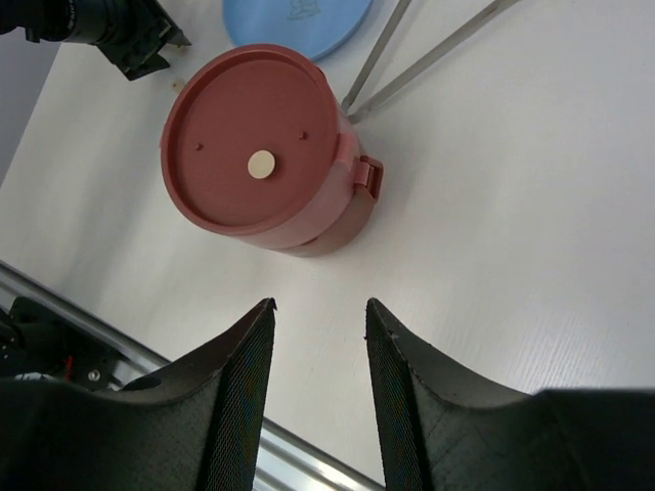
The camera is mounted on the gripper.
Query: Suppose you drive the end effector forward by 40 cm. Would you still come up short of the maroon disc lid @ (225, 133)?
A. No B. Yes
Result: A.
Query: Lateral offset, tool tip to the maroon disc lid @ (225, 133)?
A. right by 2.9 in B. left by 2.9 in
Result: B.
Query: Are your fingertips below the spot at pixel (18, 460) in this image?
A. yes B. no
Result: B.
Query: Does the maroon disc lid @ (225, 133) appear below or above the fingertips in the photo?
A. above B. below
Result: A.
